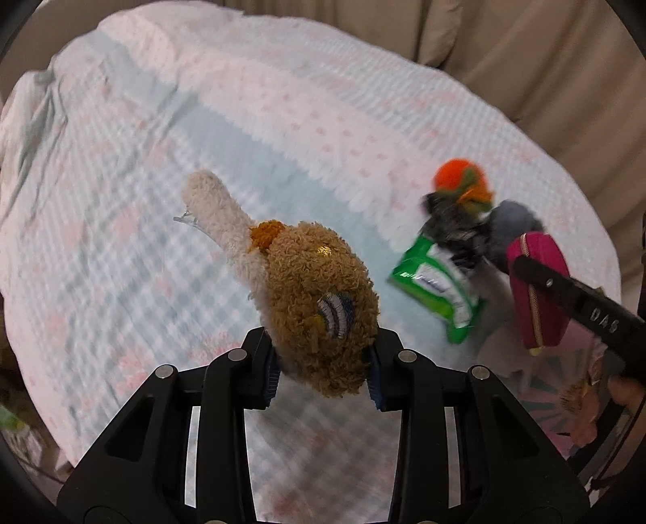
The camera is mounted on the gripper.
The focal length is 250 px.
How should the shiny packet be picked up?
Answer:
Pinch it gently so the thin wrapper doesn't tear or get crushed.
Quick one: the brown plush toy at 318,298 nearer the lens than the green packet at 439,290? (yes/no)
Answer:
Yes.
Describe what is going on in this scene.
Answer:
A black gripper holds a fluffy brown and cream soft item above a pale patterned cloth with checks and flowers. To the right lie a green packet, a dark pink zipped pouch, and some dark and orange items. A second black gripper arm reaches in from the right, with part of a person's hand near it.
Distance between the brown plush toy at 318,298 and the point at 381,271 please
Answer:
About 0.179m.
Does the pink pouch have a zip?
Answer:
Yes, a light-coloured zip runs along it.
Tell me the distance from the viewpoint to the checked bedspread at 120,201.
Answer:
About 0.225m.
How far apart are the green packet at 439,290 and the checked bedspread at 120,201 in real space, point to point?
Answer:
About 0.367m.
